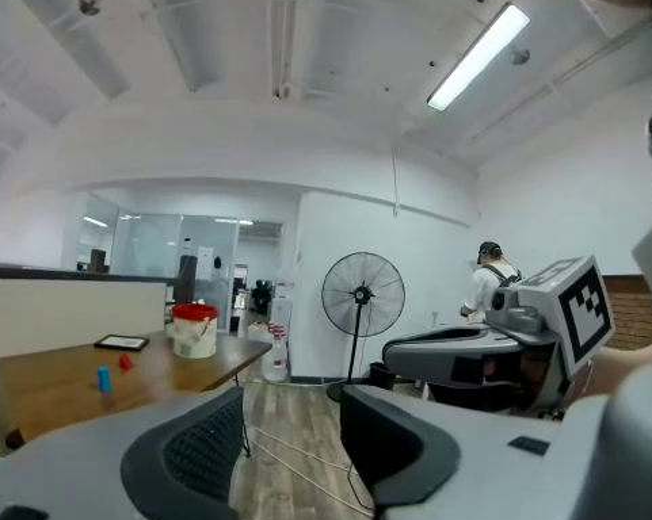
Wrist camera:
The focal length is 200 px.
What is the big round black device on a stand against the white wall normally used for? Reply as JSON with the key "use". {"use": "moving air to cool or ventilate a room"}
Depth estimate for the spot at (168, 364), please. 0.51 m
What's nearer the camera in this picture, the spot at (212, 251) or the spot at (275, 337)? the spot at (275, 337)
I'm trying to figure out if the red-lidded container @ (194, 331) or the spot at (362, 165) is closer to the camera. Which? the red-lidded container @ (194, 331)
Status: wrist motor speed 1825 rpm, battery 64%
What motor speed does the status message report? The reported wrist motor speed is 1825 rpm.
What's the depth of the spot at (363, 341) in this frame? 2.12 m
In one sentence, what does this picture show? A white-walled workspace with a wooden table holding a bucket and a few small items, a large black pedestal fan, and a person in a dark cap in the background, seen past grey and black gripper parts.
